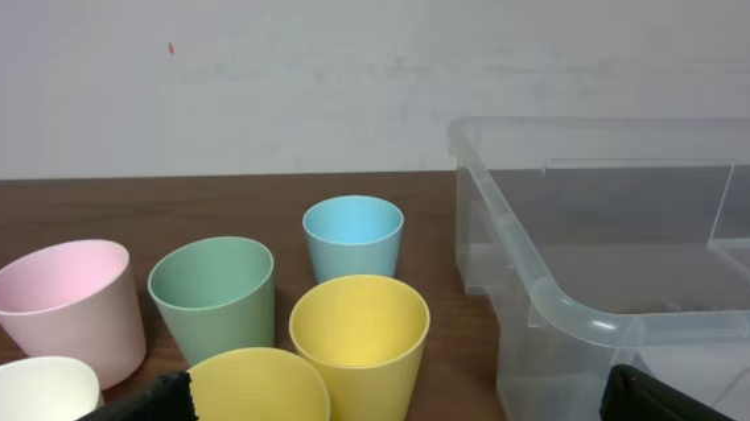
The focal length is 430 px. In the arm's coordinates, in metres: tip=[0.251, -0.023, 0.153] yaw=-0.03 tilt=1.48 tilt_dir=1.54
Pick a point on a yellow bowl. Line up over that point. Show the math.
Yellow bowl: at (362, 317)
Spot straight below the gripper: below the picture
Error right in the picture ≈ -0.012 m
Error up in the picture ≈ 0.150 m
Picture right, in the arm's axes = (cos(yaw), sin(yaw)) = (cos(-0.03), sin(-0.03)) = (1.000, -0.030)
Picture up, in the arm's axes = (-sin(yaw), cos(yaw)) = (0.030, 1.000)
Move = error right * picture right + error up * picture up = -0.012 * (1.000, -0.030) + 0.150 * (0.030, 1.000) = (-0.008, 0.150) m
New position = tip + move = (0.251, -0.023) + (-0.008, 0.150) = (0.243, 0.127) m
Length of the move = sqrt((-0.008)^2 + 0.150^2) = 0.150 m
Already lined up (within 0.02 m)? 0.150 >= 0.02, so no
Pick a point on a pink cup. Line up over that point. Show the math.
Pink cup: at (53, 322)
Spot straight below the gripper: below the picture
Error right in the picture ≈ -0.192 m
Error up in the picture ≈ 0.121 m
Picture right, in the arm's axes = (cos(yaw), sin(yaw)) = (cos(-0.03), sin(-0.03)) = (1.000, -0.030)
Picture up, in the arm's axes = (-sin(yaw), cos(yaw)) = (0.030, 1.000)
Move = error right * picture right + error up * picture up = -0.192 * (1.000, -0.030) + 0.121 * (0.030, 1.000) = (-0.188, 0.127) m
New position = tip + move = (0.251, -0.023) + (-0.188, 0.127) = (0.063, 0.104) m
Length of the move = sqrt((-0.188)^2 + 0.127^2) = 0.227 m
Already lined up (within 0.02 m)? 0.227 >= 0.02, so no
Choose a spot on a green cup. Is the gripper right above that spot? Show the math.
Green cup: at (211, 288)
Spot straight below the gripper: below the picture
Error right in the picture ≈ -0.126 m
Error up in the picture ≈ 0.184 m
Picture right, in the arm's axes = (cos(yaw), sin(yaw)) = (cos(-0.03), sin(-0.03)) = (1.000, -0.030)
Picture up, in the arm's axes = (-sin(yaw), cos(yaw)) = (0.030, 1.000)
Move = error right * picture right + error up * picture up = -0.126 * (1.000, -0.030) + 0.184 * (0.030, 1.000) = (-0.120, 0.188) m
New position = tip + move = (0.251, -0.023) + (-0.120, 0.188) = (0.131, 0.165) m
Length of the move = sqrt((-0.120)^2 + 0.188^2) = 0.223 m
Lined up (within 0.02 m)? 0.223 >= 0.02, so no
